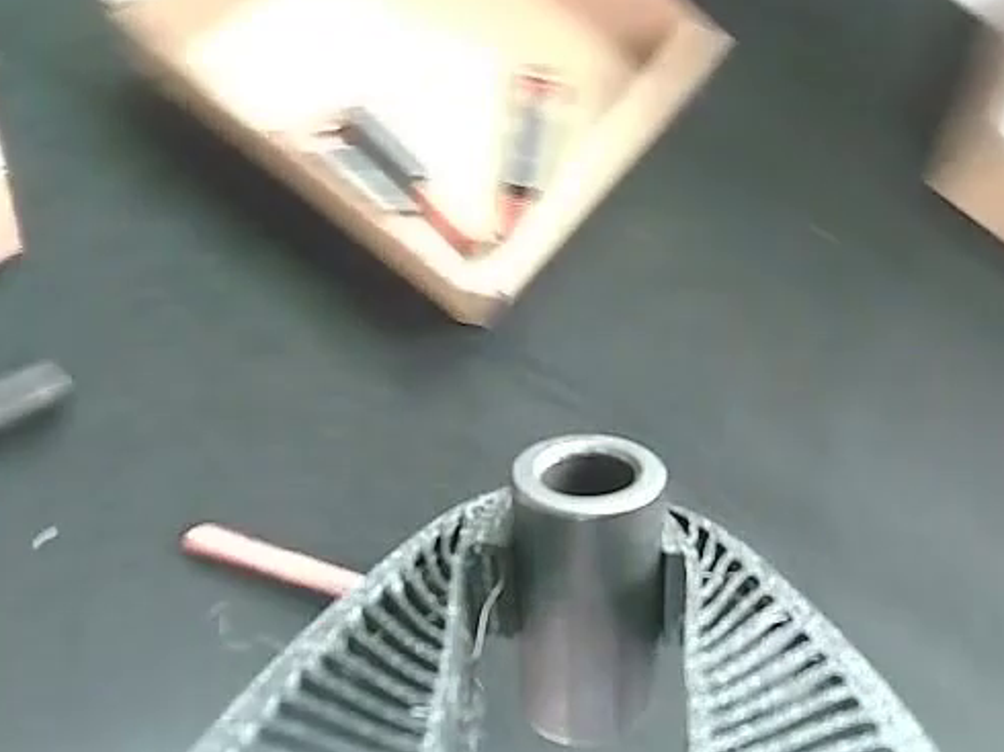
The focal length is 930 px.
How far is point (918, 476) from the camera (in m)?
0.412
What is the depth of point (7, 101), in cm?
34.1
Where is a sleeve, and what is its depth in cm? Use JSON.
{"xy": [589, 617], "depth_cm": 12.0}
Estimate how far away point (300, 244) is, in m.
0.362
